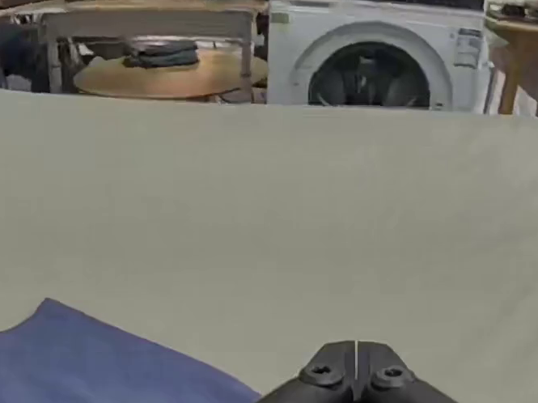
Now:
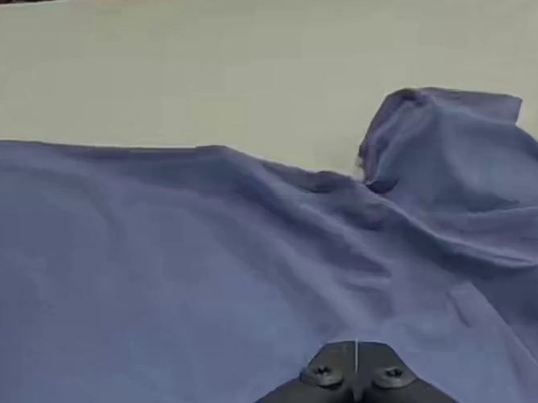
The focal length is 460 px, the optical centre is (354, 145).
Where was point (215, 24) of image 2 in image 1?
[202, 146]
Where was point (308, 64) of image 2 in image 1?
[285, 200]
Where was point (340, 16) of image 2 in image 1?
[320, 144]
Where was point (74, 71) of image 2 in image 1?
[66, 181]
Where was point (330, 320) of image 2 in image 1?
out of view
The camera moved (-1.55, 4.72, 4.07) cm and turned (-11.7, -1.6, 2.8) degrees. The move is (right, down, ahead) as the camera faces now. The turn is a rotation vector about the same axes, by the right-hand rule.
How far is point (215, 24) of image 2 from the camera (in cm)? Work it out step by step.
Same point in image 1: (202, 146)
Lens distortion: too large to triangulate
Estimated depth ~ 62.0 cm
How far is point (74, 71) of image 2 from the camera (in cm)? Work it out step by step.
Same point in image 1: (66, 181)
Lens distortion: too large to triangulate
Estimated depth ~ 48.8 cm
